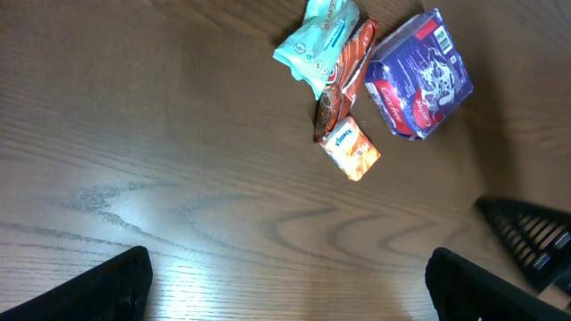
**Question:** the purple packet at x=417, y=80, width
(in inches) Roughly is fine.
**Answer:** 5 inches

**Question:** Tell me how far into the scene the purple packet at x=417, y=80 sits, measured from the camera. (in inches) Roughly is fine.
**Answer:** 14 inches

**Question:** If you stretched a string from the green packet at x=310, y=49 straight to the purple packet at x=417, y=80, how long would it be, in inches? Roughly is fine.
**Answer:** 6 inches

